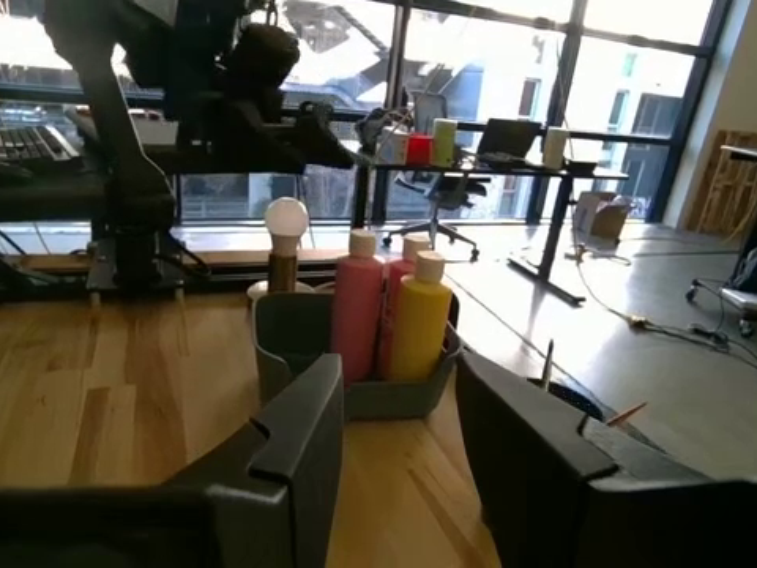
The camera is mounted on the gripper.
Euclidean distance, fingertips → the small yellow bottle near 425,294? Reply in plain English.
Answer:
From the fingertips, the distance to the small yellow bottle near 425,294 comes to 13.9 inches.
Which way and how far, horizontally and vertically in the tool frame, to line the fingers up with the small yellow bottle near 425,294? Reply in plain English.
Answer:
To line the gripper up with the small yellow bottle near 425,294 in its own frame, it should move 1.9 inches right and 4.5 inches down.
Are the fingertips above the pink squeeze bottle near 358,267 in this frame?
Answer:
No.
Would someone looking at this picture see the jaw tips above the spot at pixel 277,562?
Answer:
Yes.
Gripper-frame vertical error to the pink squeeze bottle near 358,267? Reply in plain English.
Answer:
The gripper's vertical error to the pink squeeze bottle near 358,267, expressed in its own frame, is 4.1 inches down.
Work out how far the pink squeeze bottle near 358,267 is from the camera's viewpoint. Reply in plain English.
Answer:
The camera sees the pink squeeze bottle near 358,267 at a depth of 19.6 inches.
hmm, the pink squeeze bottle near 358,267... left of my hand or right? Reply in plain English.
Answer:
With respect to the fingers, the pink squeeze bottle near 358,267 is located on the left.
